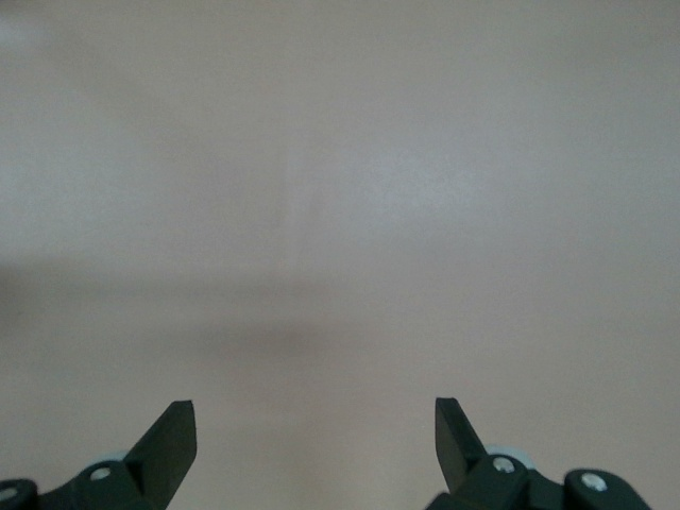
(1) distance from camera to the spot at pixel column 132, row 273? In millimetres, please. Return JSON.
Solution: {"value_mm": 654}
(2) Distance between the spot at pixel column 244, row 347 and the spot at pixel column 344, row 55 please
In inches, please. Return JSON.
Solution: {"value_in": 18.9}
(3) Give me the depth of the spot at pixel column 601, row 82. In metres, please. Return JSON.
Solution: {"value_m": 0.614}
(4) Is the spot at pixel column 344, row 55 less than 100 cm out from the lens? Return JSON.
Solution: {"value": true}
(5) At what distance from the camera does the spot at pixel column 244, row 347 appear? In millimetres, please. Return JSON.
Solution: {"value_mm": 660}
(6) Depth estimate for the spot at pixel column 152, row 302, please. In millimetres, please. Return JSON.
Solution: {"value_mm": 657}
